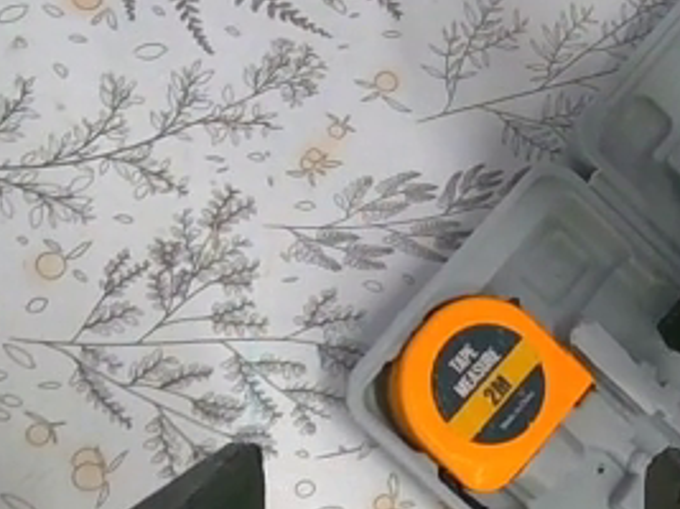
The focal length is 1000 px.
### For a person standing where the camera is and facing the same way, which hand, left or right, is nearer to the tape measure?
right

### If this photo were flipped top to bottom, which half would the case at <589, 243> appear in, left or right?
right

